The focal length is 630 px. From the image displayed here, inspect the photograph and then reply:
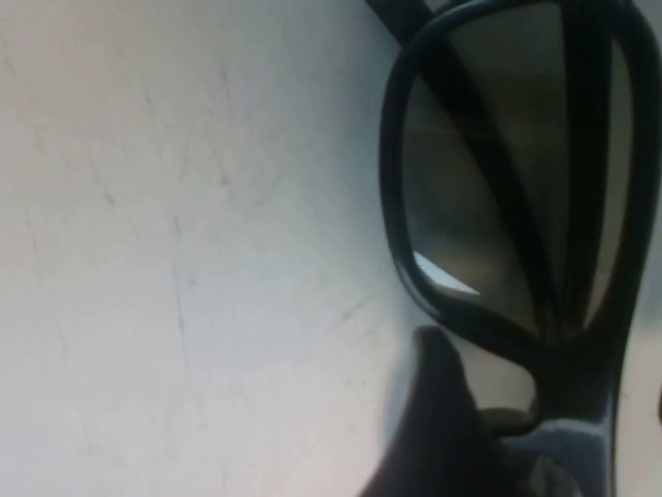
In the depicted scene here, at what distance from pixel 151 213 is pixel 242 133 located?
0.088ft

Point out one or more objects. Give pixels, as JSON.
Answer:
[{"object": "lens", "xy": [497, 186]}]

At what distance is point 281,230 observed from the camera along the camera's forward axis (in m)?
0.14

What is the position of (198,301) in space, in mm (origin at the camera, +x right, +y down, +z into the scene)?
(-29, 9, 141)

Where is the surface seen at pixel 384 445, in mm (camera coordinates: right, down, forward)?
(13, 43, 149)

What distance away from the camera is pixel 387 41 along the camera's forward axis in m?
0.12

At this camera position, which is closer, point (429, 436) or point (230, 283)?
point (429, 436)

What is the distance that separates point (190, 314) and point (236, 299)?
0.036 ft

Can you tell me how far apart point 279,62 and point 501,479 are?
90 mm

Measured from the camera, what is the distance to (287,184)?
133 millimetres

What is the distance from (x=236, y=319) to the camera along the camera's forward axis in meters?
0.14

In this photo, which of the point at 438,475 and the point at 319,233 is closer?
the point at 438,475

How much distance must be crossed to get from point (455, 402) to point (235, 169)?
0.229ft

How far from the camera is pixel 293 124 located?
12.9cm

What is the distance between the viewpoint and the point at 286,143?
130 mm

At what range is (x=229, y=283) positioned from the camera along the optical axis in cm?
14.0

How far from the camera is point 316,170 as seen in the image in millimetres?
131
